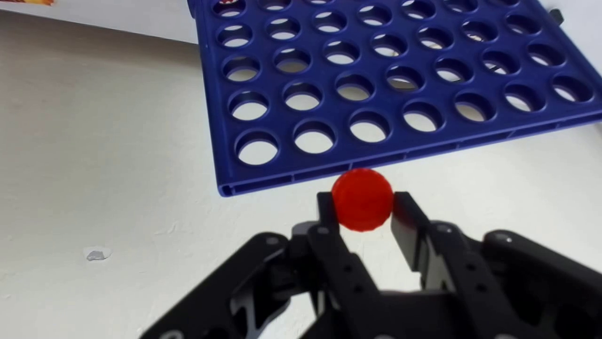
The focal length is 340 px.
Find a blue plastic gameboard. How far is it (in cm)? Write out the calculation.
Position in the image: (387, 101)
Edge pixels: (206, 98), (570, 39)
Span in pixels = sqrt((570 - 206)^2 + (98 - 39)^2) = 369 px
True span ≈ 25.7 cm
Distance = focal length * true span / span in pixels = 340 * 25.7 / 369 = 23.7 cm
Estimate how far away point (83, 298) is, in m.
0.27
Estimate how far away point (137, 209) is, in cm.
32.3
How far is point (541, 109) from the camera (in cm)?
21.7
